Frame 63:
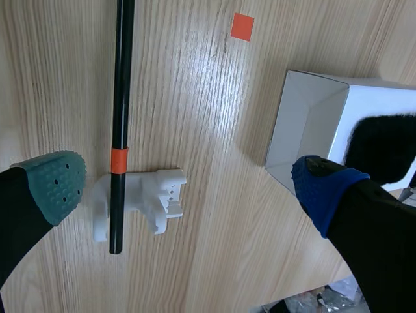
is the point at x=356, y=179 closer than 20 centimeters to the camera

yep

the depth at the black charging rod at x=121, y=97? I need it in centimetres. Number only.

18.5

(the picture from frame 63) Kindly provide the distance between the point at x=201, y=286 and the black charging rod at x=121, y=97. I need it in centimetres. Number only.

29.7

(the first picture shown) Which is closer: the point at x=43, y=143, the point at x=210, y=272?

point at x=43, y=143

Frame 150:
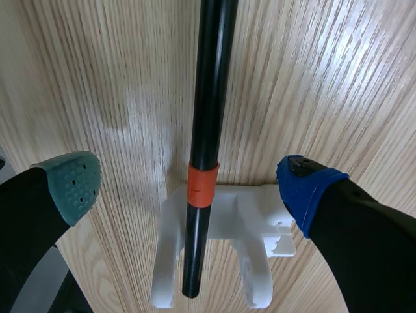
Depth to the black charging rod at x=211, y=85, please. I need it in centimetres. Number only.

8.6

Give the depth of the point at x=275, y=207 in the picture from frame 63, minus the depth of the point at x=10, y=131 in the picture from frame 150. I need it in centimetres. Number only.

21.2

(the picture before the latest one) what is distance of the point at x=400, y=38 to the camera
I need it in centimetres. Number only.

29.0

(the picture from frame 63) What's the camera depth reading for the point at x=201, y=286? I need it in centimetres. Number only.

36.5

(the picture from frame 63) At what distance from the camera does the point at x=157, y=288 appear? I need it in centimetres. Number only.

33.2

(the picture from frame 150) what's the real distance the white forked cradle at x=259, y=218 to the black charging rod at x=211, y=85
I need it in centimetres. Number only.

8.4

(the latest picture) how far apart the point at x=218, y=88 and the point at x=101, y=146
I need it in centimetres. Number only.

8.4

